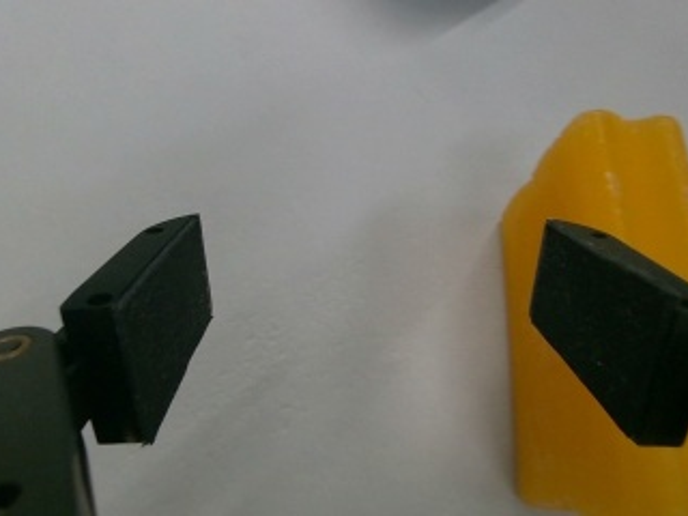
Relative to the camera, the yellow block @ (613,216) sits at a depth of 12 cm.
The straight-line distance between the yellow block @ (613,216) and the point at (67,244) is 18 cm.
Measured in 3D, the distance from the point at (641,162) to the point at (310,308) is 11 cm.
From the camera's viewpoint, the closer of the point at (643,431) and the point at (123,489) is the point at (643,431).
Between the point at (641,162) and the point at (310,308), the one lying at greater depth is the point at (310,308).
